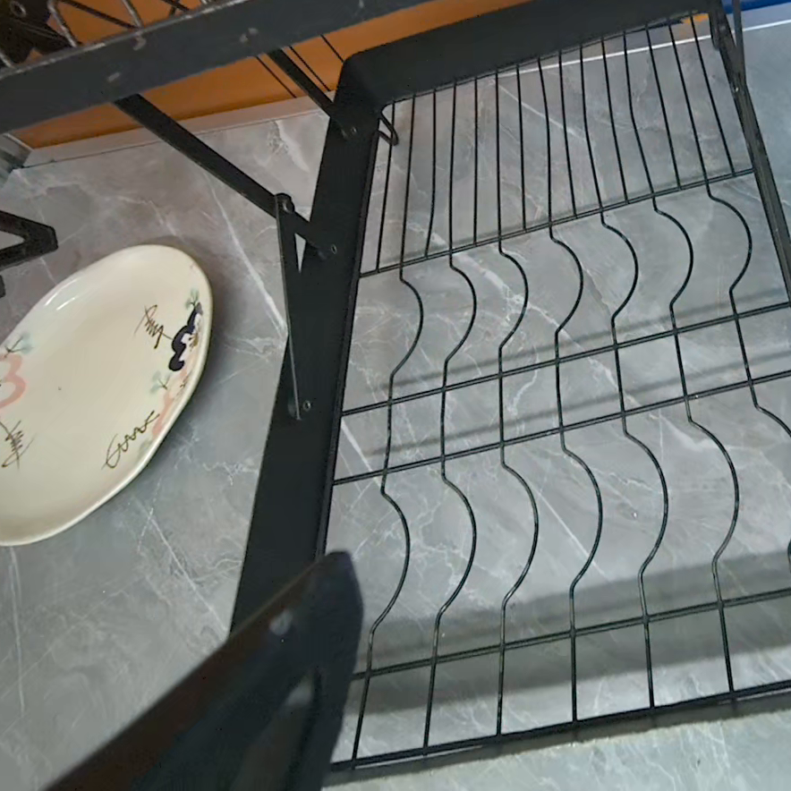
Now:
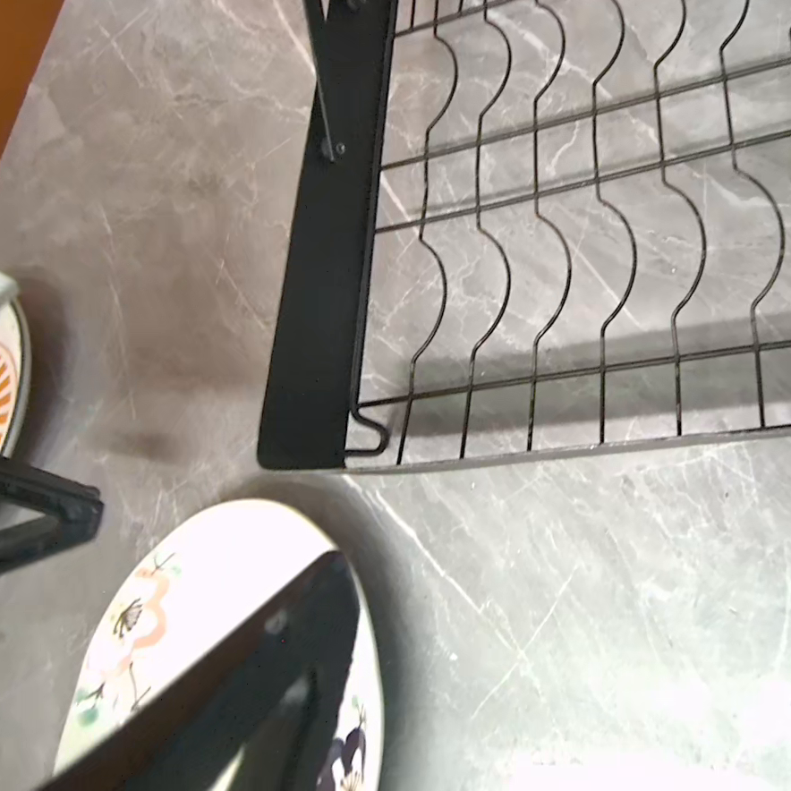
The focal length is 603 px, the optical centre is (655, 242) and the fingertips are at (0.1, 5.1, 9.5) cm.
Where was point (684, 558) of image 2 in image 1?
out of view
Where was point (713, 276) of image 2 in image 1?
[673, 520]
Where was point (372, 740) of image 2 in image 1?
out of view
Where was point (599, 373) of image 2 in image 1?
[569, 636]
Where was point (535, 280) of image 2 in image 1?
[498, 527]
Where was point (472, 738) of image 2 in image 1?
out of view
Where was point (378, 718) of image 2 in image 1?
out of view
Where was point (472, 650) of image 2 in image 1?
out of view
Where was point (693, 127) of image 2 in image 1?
[647, 369]
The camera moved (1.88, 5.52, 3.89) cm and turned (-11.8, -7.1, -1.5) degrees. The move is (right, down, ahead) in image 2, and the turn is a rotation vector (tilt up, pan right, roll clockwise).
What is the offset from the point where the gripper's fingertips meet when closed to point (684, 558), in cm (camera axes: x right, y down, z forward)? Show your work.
Match in image 1: out of view, so can't triangulate
Estimated depth: about 26.6 cm
Right of the camera: about 1.3 cm
Down from the camera: about 13.0 cm
From the fingertips = (right, down, depth) - fingertips = (1.3, 13.0, 26.6) - (0.1, 5.1, 9.5) = (1.2, 7.9, 17.1) cm
Between the fingers? no
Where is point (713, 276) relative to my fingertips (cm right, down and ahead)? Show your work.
Match in image 1: (673, 520)
Lens distortion: small, but non-square pixels can throw off triangulation
Estimated depth: about 29.9 cm
Right of the camera: about 2.9 cm
Down from the camera: about 1.5 cm
From the fingertips = (right, down, depth) - fingertips = (2.9, 1.5, 29.9) - (0.1, 5.1, 9.5) = (2.8, -3.6, 20.4) cm
Between the fingers? no
